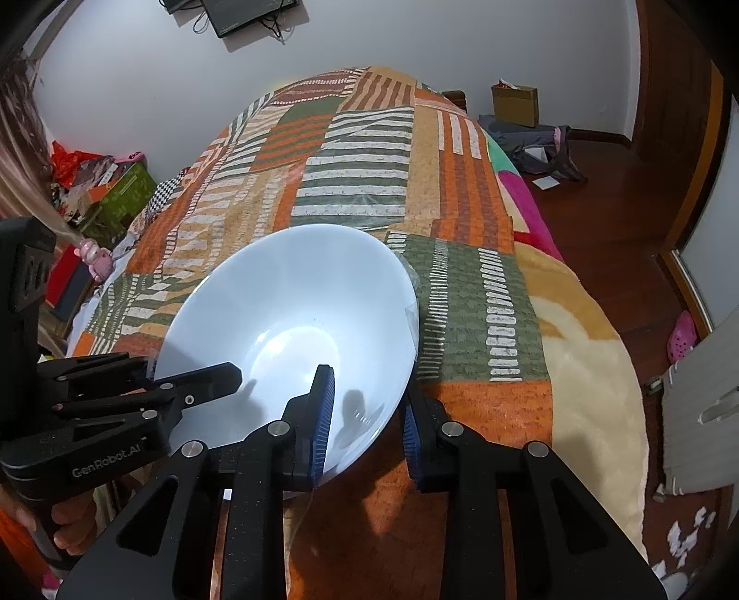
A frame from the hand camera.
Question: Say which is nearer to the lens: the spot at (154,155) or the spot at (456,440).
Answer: spot at (456,440)

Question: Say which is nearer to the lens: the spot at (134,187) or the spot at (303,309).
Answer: spot at (303,309)

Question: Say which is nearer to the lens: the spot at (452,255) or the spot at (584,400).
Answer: spot at (584,400)

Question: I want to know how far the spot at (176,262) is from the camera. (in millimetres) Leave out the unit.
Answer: 320

